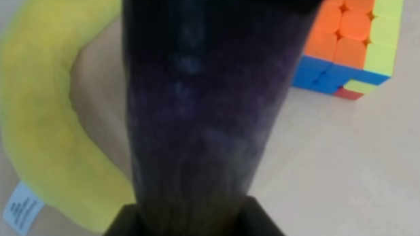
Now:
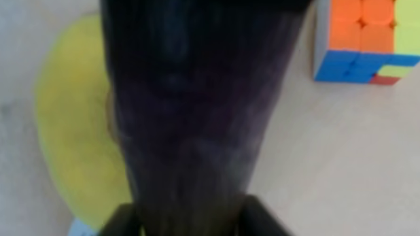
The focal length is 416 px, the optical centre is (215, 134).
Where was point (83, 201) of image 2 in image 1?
[33, 166]
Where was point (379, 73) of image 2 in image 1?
[345, 87]
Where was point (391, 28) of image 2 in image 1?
[364, 45]
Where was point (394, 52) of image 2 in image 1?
[364, 68]
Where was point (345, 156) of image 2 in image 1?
[301, 161]
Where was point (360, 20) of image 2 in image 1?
[337, 32]
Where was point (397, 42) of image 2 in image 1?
[368, 59]
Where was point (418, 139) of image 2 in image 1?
[371, 155]
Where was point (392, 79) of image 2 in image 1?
[356, 95]
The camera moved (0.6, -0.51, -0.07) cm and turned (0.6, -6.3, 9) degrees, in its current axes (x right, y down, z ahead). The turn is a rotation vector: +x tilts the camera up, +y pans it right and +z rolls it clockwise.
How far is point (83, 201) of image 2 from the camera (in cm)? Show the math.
In image 1: (33, 166)
Lens distortion: small
With the camera's turn undone = (33, 166) rotated by (-0.6, 6.3, -9) degrees = (92, 193)
Parallax in x = 92 - 83 = 9 px, too small to triangulate
Depth by eye ≈ 24.6 cm
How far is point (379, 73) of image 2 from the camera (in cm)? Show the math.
In image 1: (345, 87)
Lens distortion: small
With the camera's turn undone = (345, 87) rotated by (-0.6, 6.3, -9) degrees = (388, 65)
Parallax in x = 388 - 379 = 9 px, too small to triangulate
Depth by eye ≈ 26.8 cm
